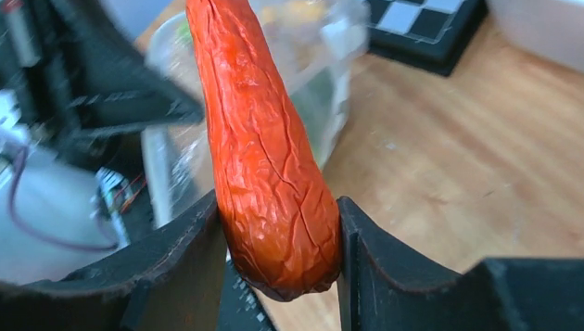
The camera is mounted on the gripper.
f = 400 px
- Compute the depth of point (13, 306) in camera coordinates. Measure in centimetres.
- 4.4 cm.
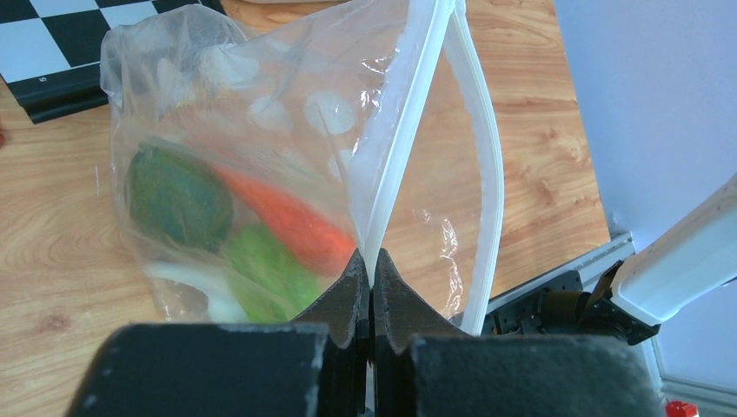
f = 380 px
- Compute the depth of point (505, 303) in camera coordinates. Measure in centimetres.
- 50.0 cm.
